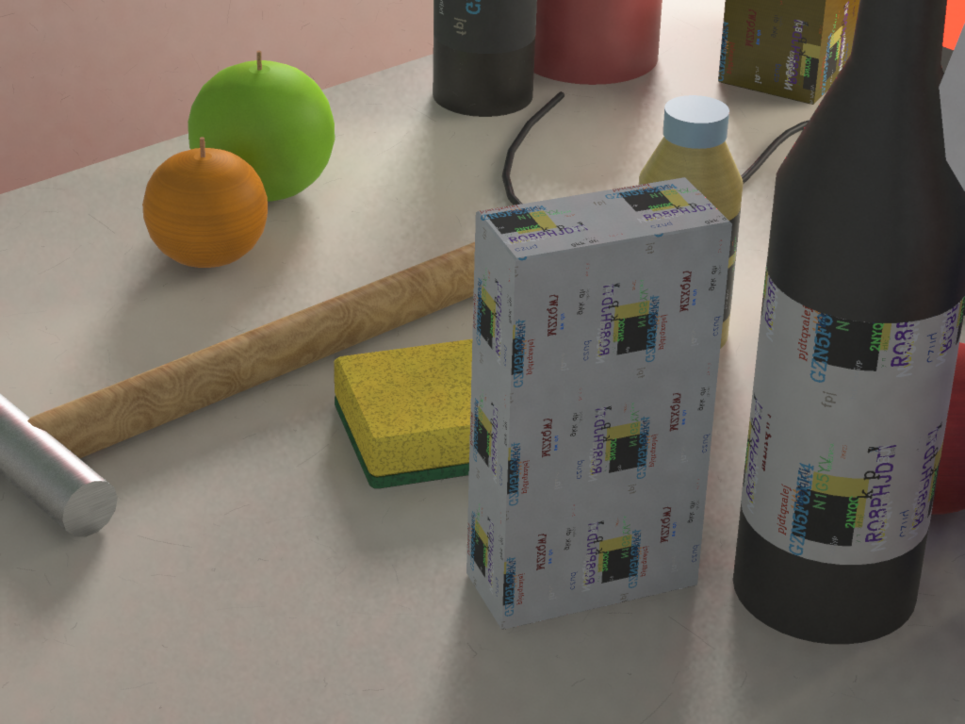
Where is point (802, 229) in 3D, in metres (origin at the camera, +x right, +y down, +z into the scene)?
(0.116, -0.048, 0.792)

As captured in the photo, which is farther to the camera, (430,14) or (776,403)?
(430,14)

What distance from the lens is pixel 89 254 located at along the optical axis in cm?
112.9

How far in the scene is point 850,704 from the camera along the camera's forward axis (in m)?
0.84

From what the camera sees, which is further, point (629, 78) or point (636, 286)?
point (629, 78)

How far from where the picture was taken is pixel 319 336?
3.378ft

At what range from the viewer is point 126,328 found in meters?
1.07

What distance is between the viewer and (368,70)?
1.61 metres

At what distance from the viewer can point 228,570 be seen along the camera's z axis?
0.91 meters

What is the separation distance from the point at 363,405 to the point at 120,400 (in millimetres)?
108

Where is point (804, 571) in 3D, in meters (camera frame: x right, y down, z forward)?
(0.127, 0.083, 0.860)

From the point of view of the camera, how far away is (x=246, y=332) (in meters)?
1.02

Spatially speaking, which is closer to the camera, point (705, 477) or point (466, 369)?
point (705, 477)

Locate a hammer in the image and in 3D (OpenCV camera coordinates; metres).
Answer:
(203, 383), at (-0.127, 0.010, 0.992)

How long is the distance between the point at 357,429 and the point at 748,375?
0.20 m

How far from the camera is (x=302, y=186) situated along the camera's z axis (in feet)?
3.82

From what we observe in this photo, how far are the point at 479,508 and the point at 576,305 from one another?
0.365 ft

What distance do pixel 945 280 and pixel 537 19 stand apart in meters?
0.56
